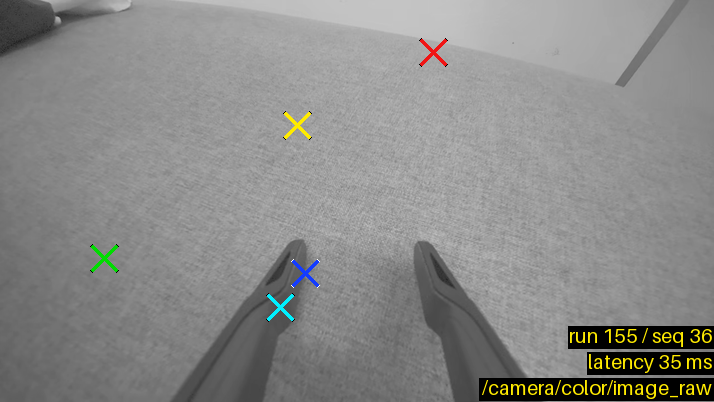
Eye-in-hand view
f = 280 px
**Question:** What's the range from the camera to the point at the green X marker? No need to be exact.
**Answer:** Roughly 4 inches.

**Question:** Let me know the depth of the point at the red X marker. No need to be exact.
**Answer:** Around 9 inches.

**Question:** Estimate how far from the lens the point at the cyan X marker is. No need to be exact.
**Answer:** About 3 inches from the camera.

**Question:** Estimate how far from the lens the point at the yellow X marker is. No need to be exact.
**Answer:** 6 inches.

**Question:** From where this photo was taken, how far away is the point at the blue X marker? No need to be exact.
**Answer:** Around 4 inches.

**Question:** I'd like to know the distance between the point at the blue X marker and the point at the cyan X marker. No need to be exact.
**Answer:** Around 1 inch, point to point.

